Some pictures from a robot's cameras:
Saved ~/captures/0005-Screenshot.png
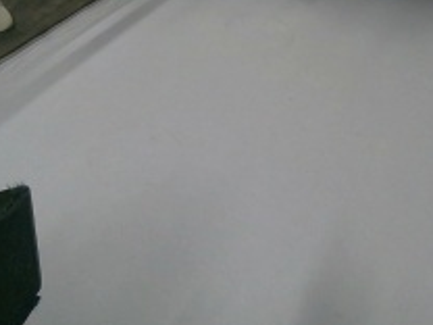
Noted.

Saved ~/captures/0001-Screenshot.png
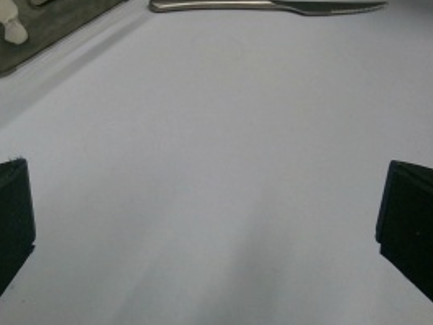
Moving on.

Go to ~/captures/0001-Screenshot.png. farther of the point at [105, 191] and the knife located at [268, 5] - the knife located at [268, 5]
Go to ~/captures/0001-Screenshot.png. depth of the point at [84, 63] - 0.226 m
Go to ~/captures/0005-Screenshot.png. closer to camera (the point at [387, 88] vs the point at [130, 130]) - the point at [130, 130]
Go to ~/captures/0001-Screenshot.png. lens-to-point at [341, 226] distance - 0.182 m
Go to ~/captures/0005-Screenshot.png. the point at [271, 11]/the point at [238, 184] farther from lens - the point at [271, 11]
